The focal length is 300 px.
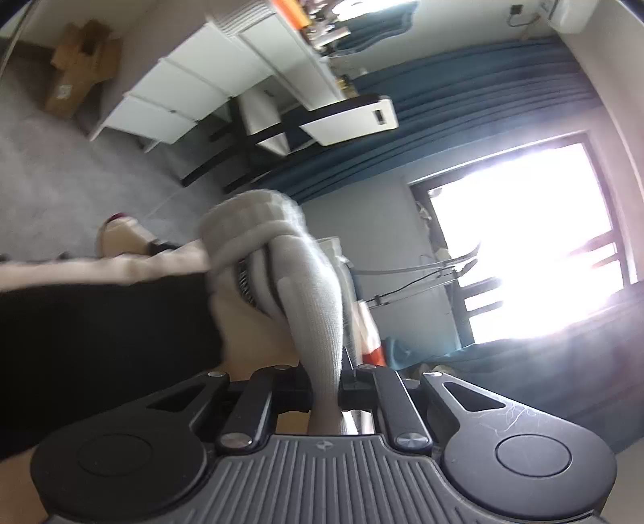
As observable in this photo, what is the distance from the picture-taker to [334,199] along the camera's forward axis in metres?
1.900

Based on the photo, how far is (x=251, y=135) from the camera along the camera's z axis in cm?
113.6

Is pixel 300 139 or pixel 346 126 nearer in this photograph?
pixel 346 126

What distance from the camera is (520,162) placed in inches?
63.32

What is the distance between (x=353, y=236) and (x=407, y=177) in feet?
1.678

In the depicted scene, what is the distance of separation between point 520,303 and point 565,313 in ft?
1.127

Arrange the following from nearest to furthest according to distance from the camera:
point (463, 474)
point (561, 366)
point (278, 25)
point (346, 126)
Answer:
1. point (463, 474)
2. point (278, 25)
3. point (346, 126)
4. point (561, 366)

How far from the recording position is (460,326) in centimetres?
182.5

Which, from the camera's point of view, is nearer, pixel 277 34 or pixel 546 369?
pixel 277 34

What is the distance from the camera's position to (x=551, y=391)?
1453 mm

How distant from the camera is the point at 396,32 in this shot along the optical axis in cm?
119.1

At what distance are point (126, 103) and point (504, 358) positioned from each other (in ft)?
7.354

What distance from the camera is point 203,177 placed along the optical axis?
4.719ft

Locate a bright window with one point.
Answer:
(523, 242)

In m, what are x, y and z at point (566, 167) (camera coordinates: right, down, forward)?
(1.685, -0.787, 1.487)

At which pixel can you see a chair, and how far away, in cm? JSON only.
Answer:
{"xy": [282, 129], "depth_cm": 110.2}

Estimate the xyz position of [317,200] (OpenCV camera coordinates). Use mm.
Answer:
(-54, -518, 1935)

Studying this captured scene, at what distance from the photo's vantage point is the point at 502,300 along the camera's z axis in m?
1.735

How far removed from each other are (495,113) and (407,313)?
1395 millimetres
